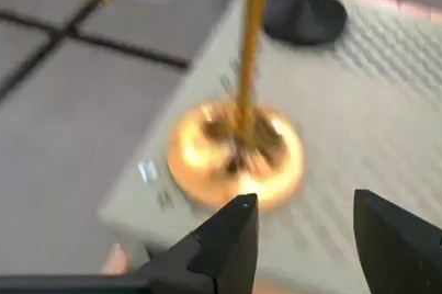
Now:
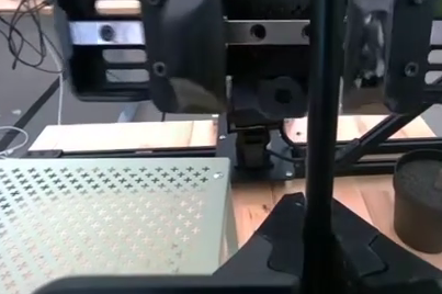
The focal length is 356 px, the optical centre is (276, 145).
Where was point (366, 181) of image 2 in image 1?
out of view
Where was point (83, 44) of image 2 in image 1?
moved
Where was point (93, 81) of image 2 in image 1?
moved
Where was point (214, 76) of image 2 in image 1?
moved
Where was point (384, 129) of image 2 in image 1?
out of view
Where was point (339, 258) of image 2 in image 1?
on the gripper
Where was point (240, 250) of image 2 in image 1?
on the gripper
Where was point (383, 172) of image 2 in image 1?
out of view
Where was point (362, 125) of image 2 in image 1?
out of view
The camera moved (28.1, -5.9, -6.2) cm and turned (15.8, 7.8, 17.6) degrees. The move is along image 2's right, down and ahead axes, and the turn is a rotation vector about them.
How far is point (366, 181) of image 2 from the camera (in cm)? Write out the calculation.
Same point in image 1: out of view, so can't triangulate
Estimated depth ~ 57.9 cm
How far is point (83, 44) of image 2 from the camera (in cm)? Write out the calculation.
Same point in image 1: it moved, so can't triangulate
Estimated depth ~ 14.3 cm
